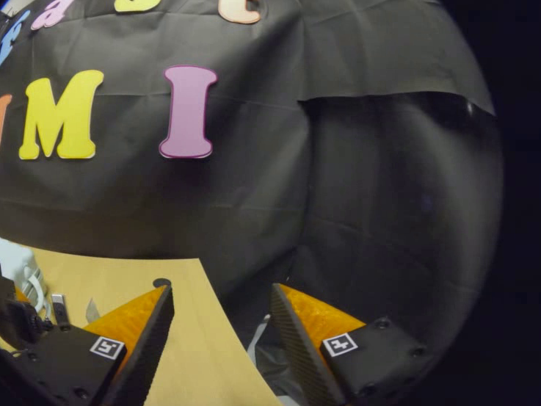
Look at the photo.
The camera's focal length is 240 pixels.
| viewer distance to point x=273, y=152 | 33.9 inches |
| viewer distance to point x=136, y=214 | 26.4 inches |
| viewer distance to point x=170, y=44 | 22.7 inches |
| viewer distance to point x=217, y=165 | 29.9 inches |
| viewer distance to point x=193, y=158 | 28.1 inches |
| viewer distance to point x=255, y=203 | 34.0 inches |
